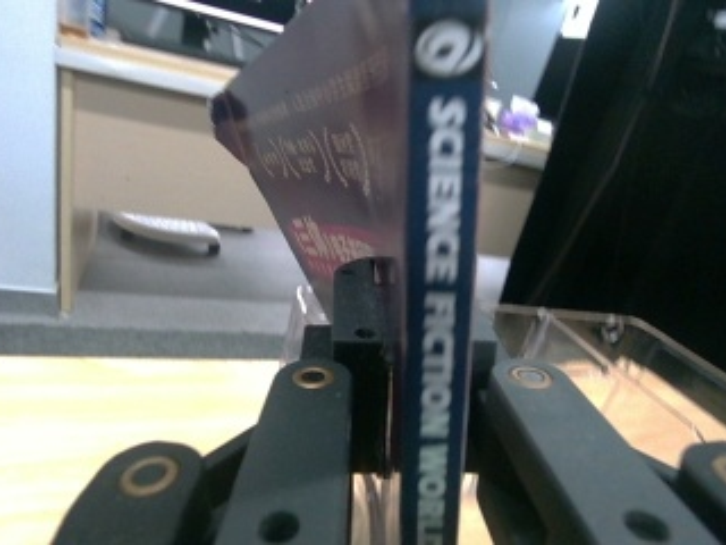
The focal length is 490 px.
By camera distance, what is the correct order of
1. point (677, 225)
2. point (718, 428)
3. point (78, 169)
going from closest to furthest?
point (718, 428) → point (78, 169) → point (677, 225)

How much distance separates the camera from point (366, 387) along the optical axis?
8.1cm

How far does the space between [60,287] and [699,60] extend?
1.75 metres

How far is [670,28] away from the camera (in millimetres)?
1220

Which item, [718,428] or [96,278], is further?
[96,278]

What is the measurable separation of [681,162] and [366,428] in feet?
5.15

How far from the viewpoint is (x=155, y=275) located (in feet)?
5.40

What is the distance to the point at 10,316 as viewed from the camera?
4.135 ft

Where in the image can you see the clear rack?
(645, 364)

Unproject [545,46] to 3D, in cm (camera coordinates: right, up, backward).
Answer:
(90.4, 112.0, -246.8)

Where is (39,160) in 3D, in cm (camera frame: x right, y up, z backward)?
(-78.4, 27.3, -115.5)

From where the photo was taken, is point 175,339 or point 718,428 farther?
point 175,339

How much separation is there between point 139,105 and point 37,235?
16.86 inches

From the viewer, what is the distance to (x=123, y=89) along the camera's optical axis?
1166 millimetres

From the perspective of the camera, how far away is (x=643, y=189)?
4.575 feet

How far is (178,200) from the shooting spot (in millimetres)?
1339

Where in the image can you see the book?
[441, 262]

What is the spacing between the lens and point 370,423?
0.267 feet

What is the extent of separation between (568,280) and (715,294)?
370 millimetres
